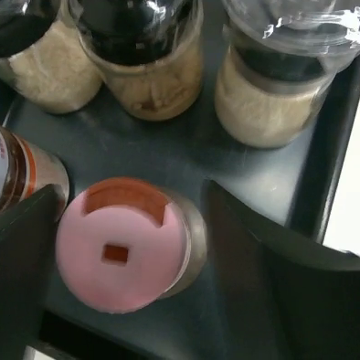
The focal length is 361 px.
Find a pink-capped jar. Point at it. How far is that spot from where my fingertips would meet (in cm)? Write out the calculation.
Where the fingertips would meet: at (131, 190), depth ≈ 14.9 cm
Pink-capped jar: at (123, 258), depth ≈ 12.2 cm
Ahead = object depth − fingertip depth = 12.2 − 14.9 = -2.7 cm
Right of the fingertips ≈ -0.2 cm
Down from the fingertips ≈ 1.9 cm
Straight-line distance = √(ahead² + right² + down²) = √((-2.7)² + (-0.2)² + 1.9²) = 3.3 cm
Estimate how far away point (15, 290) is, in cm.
9.8
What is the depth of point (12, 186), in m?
0.173
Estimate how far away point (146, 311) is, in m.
0.219
